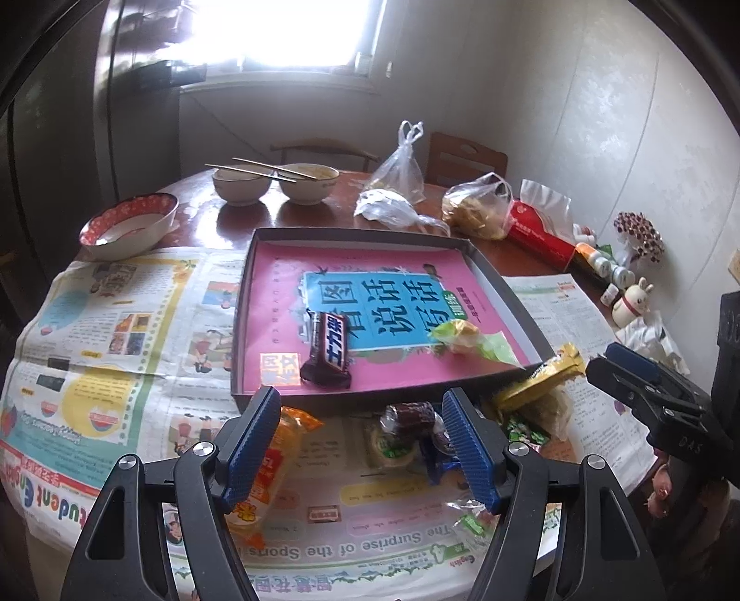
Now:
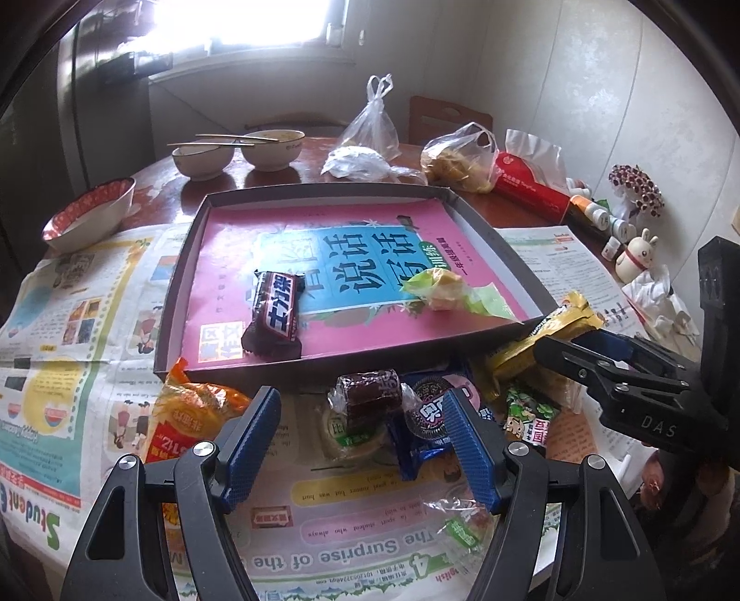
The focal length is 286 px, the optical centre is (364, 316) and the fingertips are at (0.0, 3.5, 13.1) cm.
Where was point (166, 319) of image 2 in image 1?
[236, 347]
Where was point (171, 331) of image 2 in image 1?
[238, 357]
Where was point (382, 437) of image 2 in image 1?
[415, 451]
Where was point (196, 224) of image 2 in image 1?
[248, 258]
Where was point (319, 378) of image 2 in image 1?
[364, 405]
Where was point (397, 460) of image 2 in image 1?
[425, 469]
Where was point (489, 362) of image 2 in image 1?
[495, 397]
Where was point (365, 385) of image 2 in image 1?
[410, 413]
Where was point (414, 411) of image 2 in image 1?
[440, 433]
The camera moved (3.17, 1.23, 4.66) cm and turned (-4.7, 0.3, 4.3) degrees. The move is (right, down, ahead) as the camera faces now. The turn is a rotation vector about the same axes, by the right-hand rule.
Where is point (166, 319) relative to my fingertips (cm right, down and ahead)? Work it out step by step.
Same point in image 1: (236, 347)
Lens distortion: too large to triangulate
Depth by eye ≈ 15.3 cm
Right of the camera ≈ -12.8 cm
Down from the camera ≈ 0.2 cm
From the fingertips = (right, down, depth) − fingertips = (-12.8, 0.2, 15.3) − (0.0, 3.5, 13.1) = (-12.8, -3.3, 2.2) cm
Between the fingers? no
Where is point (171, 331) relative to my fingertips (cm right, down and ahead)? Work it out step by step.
Same point in image 1: (238, 357)
Lens distortion: too large to triangulate
Depth by eye ≈ 15.8 cm
Right of the camera ≈ -12.7 cm
Down from the camera ≈ 1.0 cm
From the fingertips = (right, down, depth) − fingertips = (-12.7, 1.0, 15.8) − (0.0, 3.5, 13.1) = (-12.7, -2.5, 2.7) cm
Between the fingers? no
